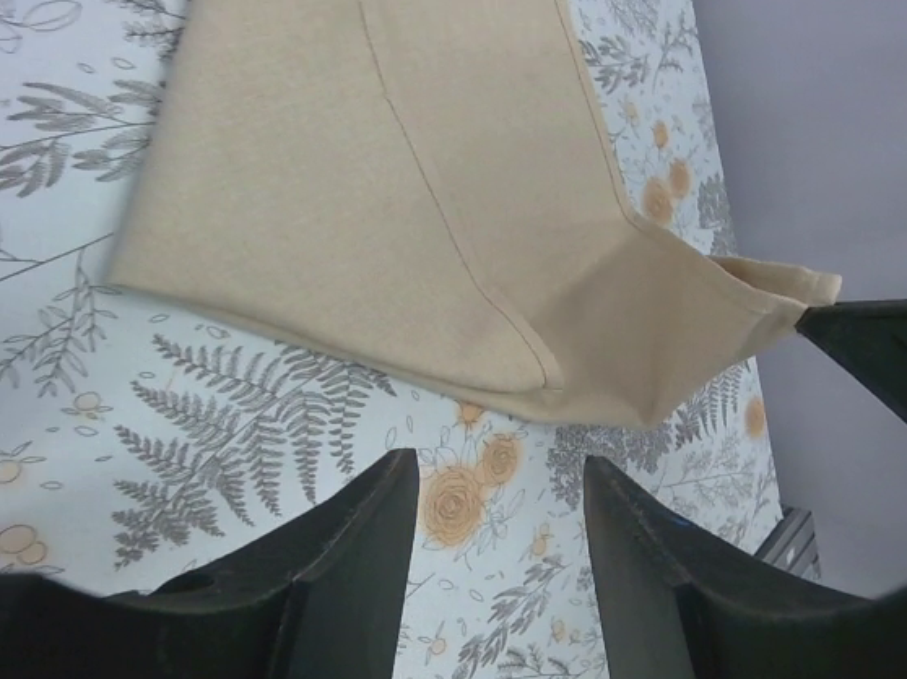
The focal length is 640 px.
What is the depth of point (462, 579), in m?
0.360
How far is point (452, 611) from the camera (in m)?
0.356
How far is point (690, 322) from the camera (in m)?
0.309
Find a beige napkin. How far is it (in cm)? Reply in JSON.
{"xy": [381, 182], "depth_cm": 31.3}
